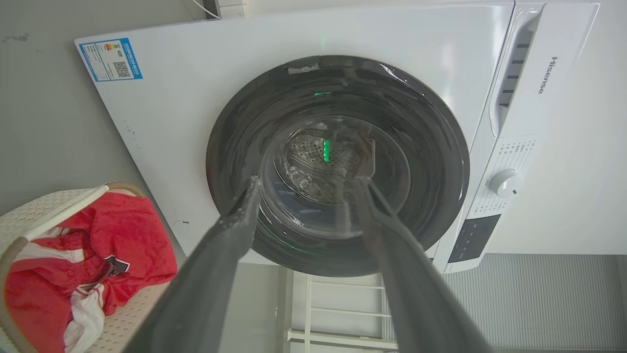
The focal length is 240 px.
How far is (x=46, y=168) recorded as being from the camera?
40.4 centimetres

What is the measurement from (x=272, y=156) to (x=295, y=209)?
159mm

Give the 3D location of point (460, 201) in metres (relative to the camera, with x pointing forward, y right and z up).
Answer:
(0.450, 0.283, -0.063)

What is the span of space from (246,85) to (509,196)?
1.885ft

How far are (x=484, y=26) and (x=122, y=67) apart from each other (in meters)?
0.605

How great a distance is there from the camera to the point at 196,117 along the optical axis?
0.466 m

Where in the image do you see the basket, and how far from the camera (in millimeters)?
(44,208), 296 millimeters

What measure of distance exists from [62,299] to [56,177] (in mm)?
214

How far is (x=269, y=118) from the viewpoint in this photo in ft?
1.376

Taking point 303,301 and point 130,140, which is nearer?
point 130,140

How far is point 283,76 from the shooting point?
368 mm

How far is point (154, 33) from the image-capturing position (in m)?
0.389

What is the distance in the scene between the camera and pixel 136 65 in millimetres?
426

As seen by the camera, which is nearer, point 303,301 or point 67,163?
point 67,163

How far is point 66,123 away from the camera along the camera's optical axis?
17.24 inches

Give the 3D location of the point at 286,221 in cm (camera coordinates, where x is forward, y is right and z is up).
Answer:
(57.4, -6.1, -12.7)

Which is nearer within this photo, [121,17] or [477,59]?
[477,59]

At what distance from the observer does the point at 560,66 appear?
354 millimetres
